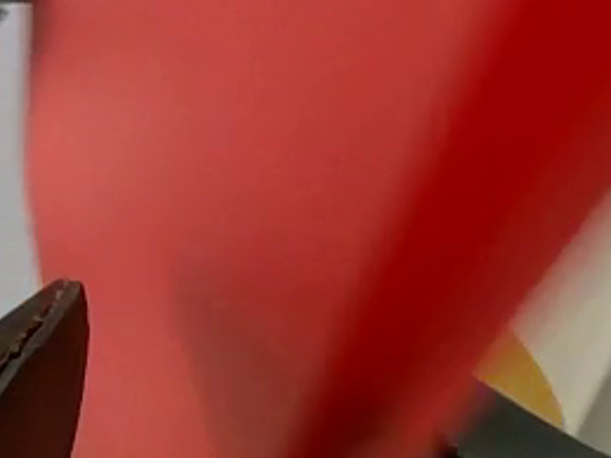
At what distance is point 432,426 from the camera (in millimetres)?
92

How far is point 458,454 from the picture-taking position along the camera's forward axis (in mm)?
84

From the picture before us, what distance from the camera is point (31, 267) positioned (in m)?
0.975

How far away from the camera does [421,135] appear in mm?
99

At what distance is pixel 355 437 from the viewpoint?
0.397 ft

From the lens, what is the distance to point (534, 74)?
0.285 ft

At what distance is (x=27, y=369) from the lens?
107 millimetres
